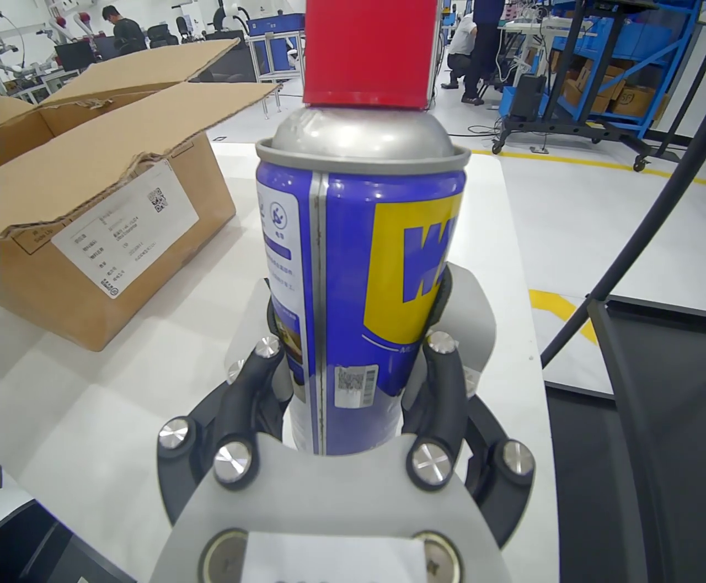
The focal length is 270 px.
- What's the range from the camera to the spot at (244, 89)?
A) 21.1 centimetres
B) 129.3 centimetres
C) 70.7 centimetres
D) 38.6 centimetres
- A
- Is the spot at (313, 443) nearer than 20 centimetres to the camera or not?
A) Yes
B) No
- A
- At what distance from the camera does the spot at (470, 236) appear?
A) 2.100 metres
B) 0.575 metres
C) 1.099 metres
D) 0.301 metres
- D
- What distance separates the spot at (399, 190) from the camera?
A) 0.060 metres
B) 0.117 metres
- A
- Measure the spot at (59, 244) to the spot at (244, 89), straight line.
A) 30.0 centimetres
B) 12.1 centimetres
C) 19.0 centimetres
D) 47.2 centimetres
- C
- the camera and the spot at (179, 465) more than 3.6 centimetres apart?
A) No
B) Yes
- B
